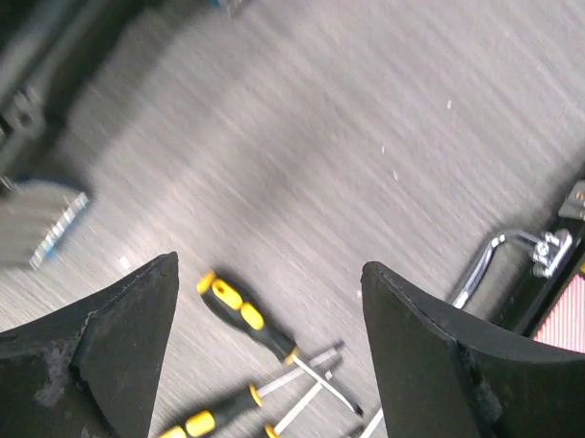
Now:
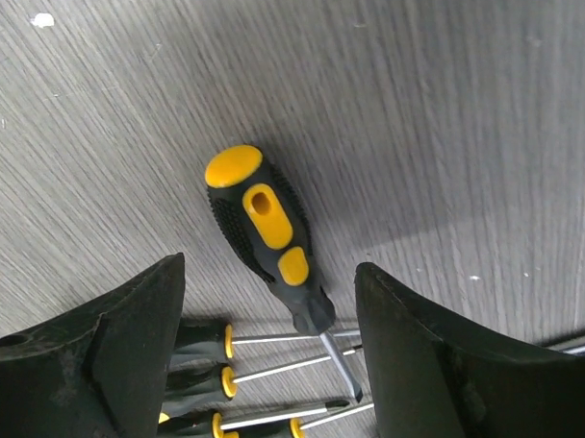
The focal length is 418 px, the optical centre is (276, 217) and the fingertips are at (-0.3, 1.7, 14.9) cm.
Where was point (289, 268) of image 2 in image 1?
[250, 318]
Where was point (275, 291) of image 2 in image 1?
[252, 336]
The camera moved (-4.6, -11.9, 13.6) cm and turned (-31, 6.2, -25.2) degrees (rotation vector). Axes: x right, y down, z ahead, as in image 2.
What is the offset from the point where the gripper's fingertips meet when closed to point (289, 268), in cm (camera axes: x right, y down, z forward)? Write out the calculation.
Match in image 1: (250, 318)
Lens distortion: small
Without the rotation = (250, 318) rotated by (31, -6.2, 25.2) degrees = (212, 60)
Disparity in y = 60 − 268 = -208 px
Pixels from centre = 60 − 217 = -157 px
Depth = (focal length × move down − pixels from centre × move ahead) ÷ disparity = (418 × (-11.9) − (-157) × 13.6) ÷ (-208) = (-4974.2 − (-2135.2)) ÷ (-208) = -2839 ÷ (-208) = 13.6 cm
Right of the camera = (x − centre x) × depth ÷ focal length = (289 − 276) × 13.6 ÷ 418 = 0.4 cm
Down from the camera = (y − centre y) × depth ÷ focal length = (268 − 217) × 13.6 ÷ 418 = 1.7 cm
From the fingertips = (right, down, depth) − fingertips = (0.4, 1.7, 13.6) − (-0.3, 1.7, 14.9) = (0.7, 0.0, -1.3) cm
Is that point where the fingertips would close? maybe
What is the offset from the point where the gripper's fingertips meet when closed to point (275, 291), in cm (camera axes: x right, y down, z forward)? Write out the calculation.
Match in image 1: (252, 336)
Lens distortion: small
Without the rotation = (252, 336) rotated by (31, -6.2, 25.2) degrees = (207, 79)
Disparity in y = 79 − 291 = -212 px
Pixels from centre = 79 − 217 = -138 px
Depth = (focal length × move down − pixels from centre × move ahead) ÷ disparity = (418 × (-11.9) − (-138) × 13.6) ÷ (-212) = (-4974.2 − (-1876.8)) ÷ (-212) = -3097.4 ÷ (-212) = 14.6 cm
Right of the camera = (x − centre x) × depth ÷ focal length = (275 − 276) × 14.6 ÷ 418 = 0.0 cm
Down from the camera = (y − centre y) × depth ÷ focal length = (291 − 217) × 14.6 ÷ 418 = 2.6 cm
From the fingertips = (right, down, depth) − fingertips = (0.0, 2.6, 14.6) − (-0.3, 1.7, 14.9) = (0.3, 0.9, -0.3) cm
Is that point where the fingertips would close? yes
